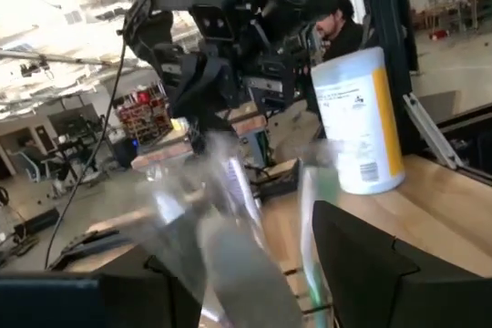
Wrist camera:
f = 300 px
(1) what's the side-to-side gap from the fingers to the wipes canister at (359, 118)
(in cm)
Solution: Right: 16.7 centimeters
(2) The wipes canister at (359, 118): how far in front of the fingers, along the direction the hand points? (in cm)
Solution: About 33.5 centimeters
